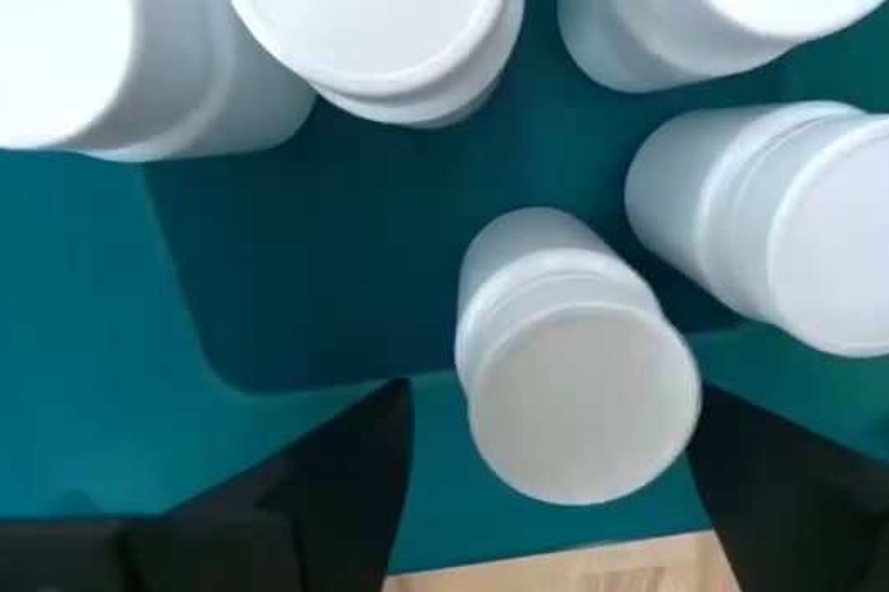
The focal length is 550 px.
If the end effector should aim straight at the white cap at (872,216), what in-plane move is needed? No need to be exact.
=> Right 4 cm, up 4 cm
